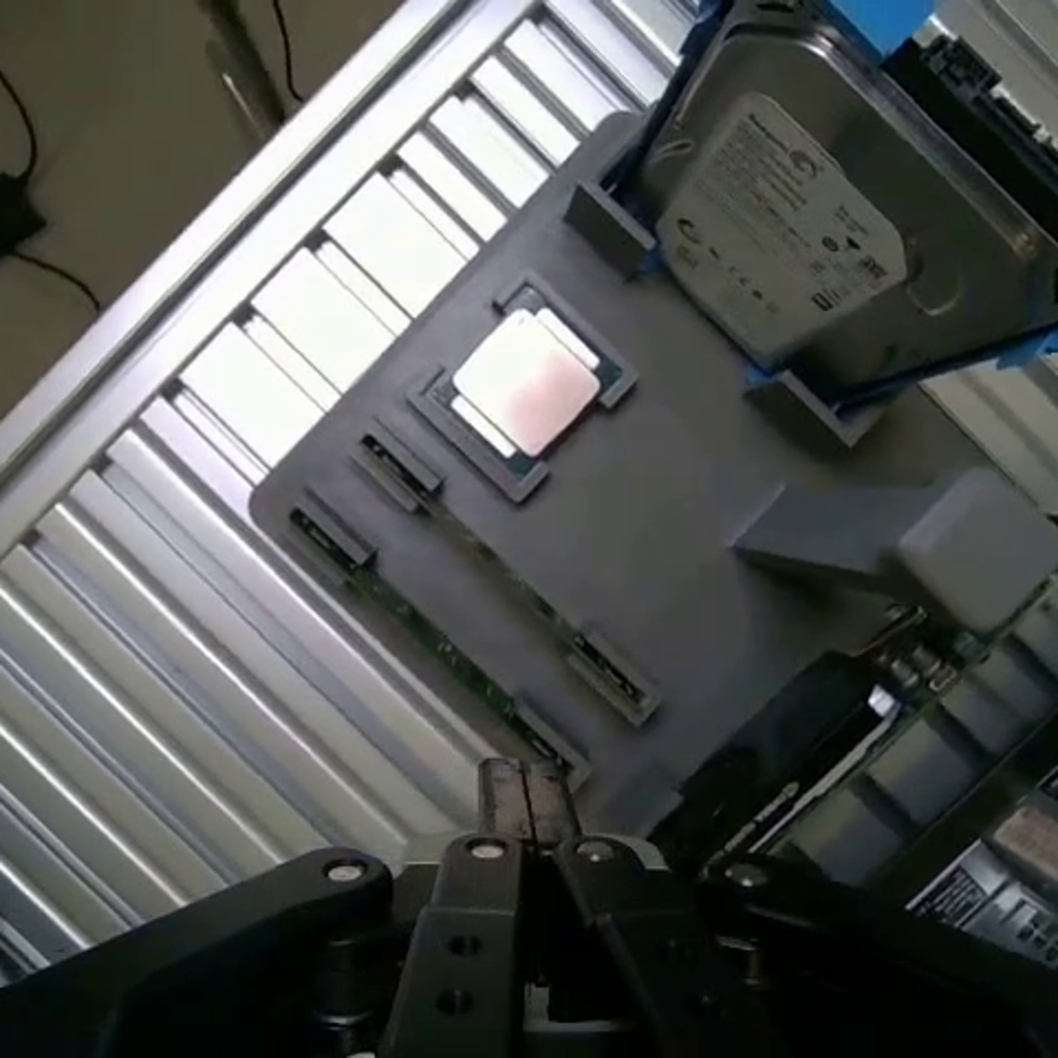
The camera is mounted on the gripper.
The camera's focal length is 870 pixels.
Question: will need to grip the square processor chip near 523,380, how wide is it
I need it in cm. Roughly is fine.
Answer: About 4 cm, judging by the image.

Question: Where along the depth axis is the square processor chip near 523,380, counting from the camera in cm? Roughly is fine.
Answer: 31 cm or so.

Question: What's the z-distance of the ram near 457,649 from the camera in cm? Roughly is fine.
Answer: It's 33 cm away.

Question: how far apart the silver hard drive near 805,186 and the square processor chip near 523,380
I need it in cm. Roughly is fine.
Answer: Best guess: 12 cm.

